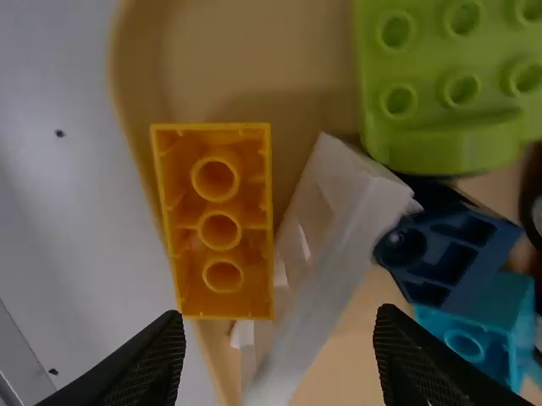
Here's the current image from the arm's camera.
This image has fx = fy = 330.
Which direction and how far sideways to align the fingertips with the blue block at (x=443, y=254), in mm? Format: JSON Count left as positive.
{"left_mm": -48}
